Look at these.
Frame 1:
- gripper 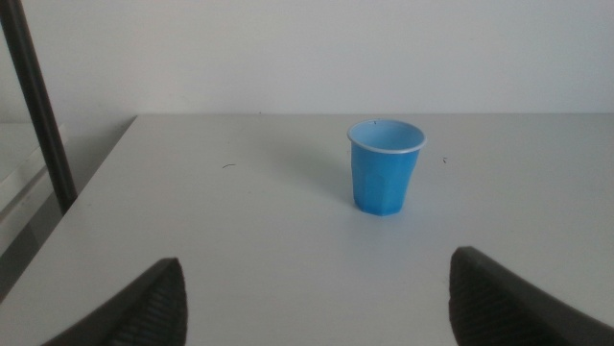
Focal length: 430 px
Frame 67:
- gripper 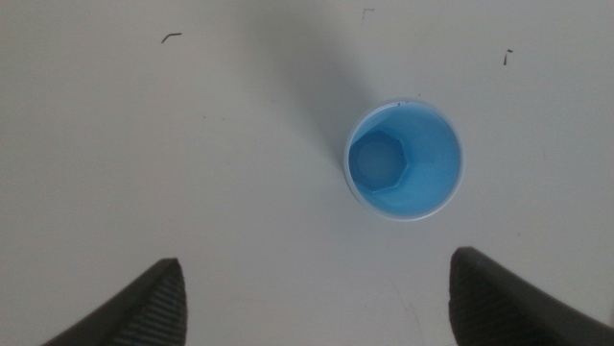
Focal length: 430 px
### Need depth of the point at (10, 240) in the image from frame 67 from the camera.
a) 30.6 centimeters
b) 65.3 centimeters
a

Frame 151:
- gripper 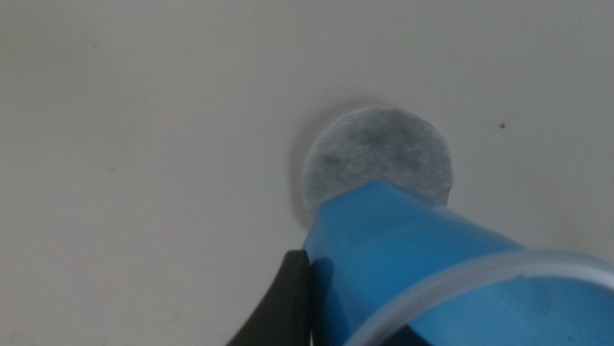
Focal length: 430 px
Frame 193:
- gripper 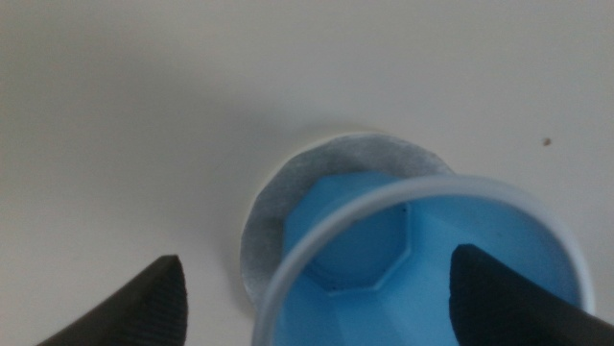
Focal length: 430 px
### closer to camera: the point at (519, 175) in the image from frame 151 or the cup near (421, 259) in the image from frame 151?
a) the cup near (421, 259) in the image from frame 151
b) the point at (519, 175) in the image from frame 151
a

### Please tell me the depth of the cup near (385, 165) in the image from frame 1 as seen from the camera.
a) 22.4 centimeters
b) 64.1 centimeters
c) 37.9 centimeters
c

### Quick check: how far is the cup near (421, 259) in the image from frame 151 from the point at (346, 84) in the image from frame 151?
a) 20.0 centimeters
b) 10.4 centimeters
b

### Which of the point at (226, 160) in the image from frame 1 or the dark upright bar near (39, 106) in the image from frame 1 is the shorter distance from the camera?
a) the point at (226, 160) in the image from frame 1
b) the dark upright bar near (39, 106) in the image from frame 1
b

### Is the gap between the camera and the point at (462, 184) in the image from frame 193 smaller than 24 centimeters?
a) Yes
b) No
a

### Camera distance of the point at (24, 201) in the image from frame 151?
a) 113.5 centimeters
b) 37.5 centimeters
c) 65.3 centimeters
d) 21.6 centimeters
d

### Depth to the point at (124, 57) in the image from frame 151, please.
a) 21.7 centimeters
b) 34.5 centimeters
a

